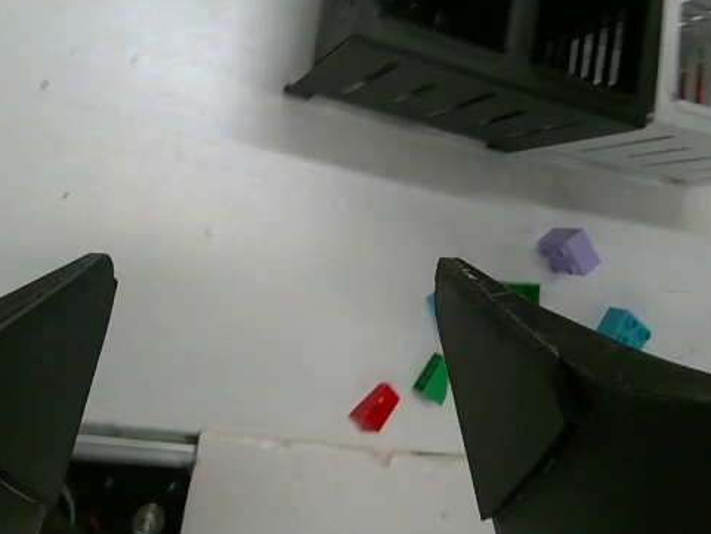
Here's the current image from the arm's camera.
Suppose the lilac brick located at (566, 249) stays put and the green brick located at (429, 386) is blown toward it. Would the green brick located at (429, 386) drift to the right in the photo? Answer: yes
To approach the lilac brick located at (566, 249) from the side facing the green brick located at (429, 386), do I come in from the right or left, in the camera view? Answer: left
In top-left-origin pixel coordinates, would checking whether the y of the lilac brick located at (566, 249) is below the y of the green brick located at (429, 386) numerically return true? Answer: yes
